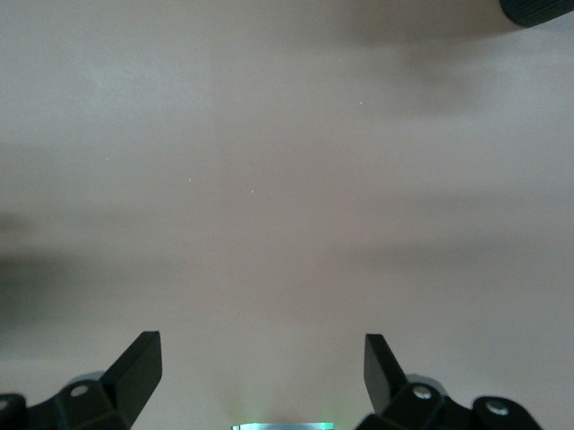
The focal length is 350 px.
* **the surface at [128, 51] vs the surface at [139, 322] closest:** The surface at [128, 51].
* **range the surface at [69, 182] to the surface at [185, 98]:** 23.0 cm.
* **3D dist the surface at [169, 62] to the surface at [256, 171]:** 19.8 cm.
* **the surface at [256, 171] depth (from camera):** 53.2 cm.
